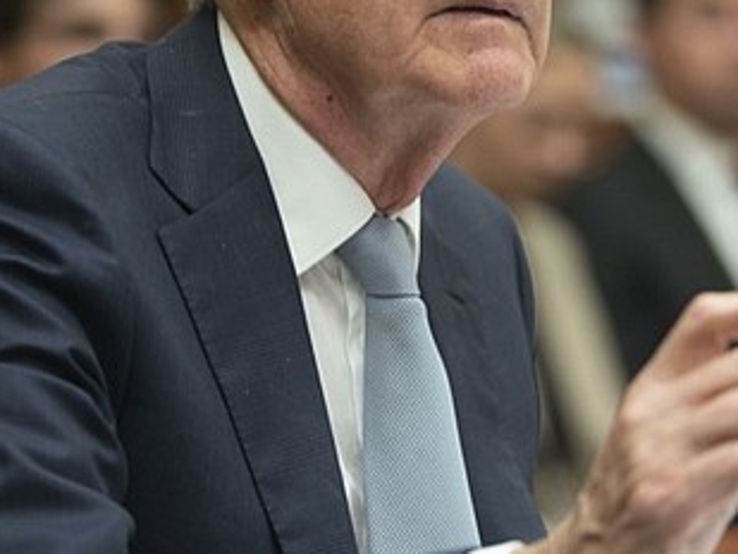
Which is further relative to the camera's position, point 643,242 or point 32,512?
point 643,242

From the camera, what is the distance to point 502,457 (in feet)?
12.3

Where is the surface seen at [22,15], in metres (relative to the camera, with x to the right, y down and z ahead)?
(-0.44, -0.33, 6.74)

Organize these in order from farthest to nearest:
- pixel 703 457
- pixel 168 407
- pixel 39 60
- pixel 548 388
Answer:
pixel 548 388
pixel 39 60
pixel 168 407
pixel 703 457

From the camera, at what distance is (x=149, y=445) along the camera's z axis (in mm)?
3217

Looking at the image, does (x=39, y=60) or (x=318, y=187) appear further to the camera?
(x=39, y=60)

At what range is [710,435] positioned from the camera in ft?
8.49

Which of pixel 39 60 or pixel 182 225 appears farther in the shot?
pixel 39 60

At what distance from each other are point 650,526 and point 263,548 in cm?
67

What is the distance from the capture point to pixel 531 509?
3.76 meters

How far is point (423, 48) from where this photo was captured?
3.53 m

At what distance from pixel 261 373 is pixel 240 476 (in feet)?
0.27

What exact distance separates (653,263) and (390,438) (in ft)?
16.6

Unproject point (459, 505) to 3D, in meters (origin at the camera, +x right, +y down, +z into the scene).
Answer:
(0.06, 0.15, 3.50)

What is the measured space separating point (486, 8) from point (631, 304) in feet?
16.2

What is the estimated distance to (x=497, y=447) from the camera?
3752 mm

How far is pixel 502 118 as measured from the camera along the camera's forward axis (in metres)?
8.42

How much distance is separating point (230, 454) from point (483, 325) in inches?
25.2

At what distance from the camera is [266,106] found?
362cm

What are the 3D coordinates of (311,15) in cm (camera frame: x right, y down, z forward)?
(-4, -18, 359)

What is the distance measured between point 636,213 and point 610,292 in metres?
0.21

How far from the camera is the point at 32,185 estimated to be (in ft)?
10.6

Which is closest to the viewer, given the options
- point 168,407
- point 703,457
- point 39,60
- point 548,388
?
point 703,457
